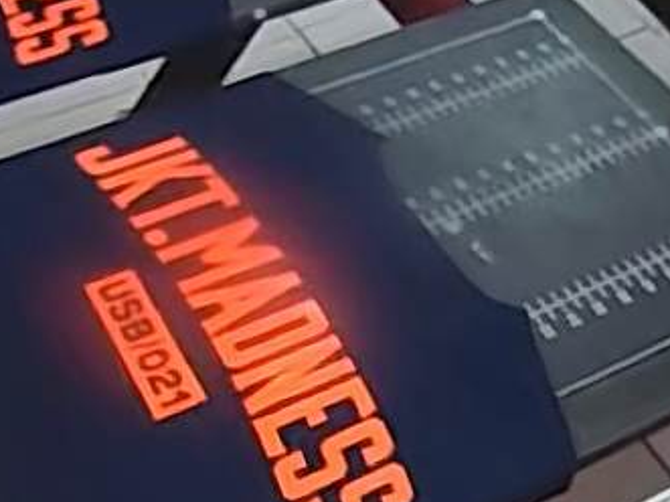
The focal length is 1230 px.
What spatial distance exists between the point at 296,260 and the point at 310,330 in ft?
0.195

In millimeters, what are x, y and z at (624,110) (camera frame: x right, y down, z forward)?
(212, -103, 892)

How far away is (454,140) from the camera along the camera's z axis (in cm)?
88.5

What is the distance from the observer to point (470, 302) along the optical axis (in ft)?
2.555

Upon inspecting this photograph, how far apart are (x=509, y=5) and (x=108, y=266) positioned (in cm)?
39.7

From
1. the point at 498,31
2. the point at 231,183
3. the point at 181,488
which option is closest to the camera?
the point at 181,488

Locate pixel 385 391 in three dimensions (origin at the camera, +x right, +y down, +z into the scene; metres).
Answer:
(0.030, 0.084, 0.730)

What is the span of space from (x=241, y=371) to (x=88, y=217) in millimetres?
167

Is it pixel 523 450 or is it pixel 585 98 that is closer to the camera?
pixel 523 450

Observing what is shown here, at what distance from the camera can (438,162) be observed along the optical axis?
0.869 meters

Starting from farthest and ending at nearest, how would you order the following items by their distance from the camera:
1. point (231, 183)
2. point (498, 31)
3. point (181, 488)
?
point (498, 31) → point (231, 183) → point (181, 488)

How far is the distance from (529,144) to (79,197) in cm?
31.3

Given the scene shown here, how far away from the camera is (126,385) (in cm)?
73.5

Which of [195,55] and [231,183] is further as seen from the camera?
[195,55]

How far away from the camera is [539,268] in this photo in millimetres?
795

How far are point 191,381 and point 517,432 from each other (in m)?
0.196

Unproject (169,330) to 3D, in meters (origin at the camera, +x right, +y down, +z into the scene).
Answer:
(-0.101, 0.049, 0.764)

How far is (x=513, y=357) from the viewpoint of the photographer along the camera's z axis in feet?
2.455

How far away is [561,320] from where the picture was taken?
2.513ft

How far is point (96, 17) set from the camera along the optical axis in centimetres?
96.6

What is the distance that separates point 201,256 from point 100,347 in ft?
0.304

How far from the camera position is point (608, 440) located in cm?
72.1

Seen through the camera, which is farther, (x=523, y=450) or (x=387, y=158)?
(x=387, y=158)
